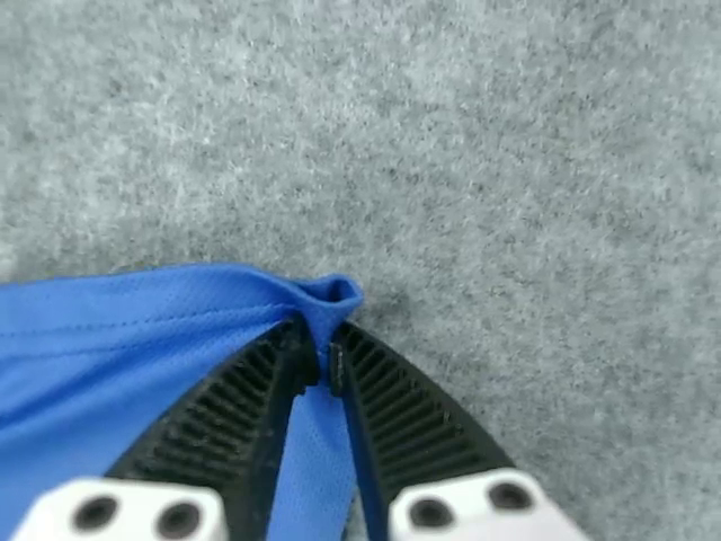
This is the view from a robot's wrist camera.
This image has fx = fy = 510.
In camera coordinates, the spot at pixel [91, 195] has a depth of 5.2in.
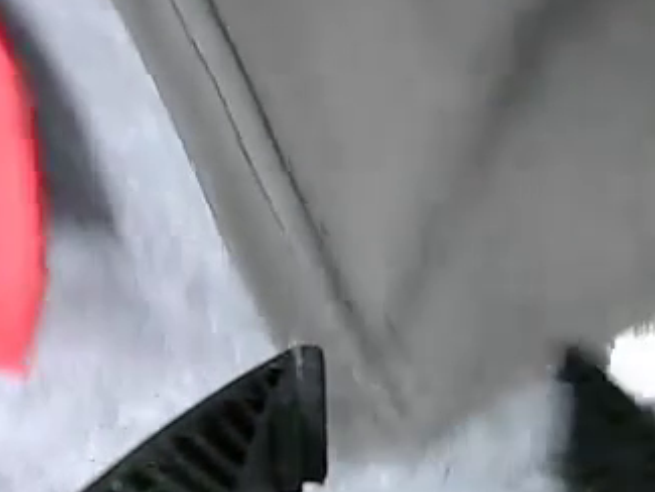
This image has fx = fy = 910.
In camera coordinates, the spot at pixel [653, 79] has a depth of 7.6in.
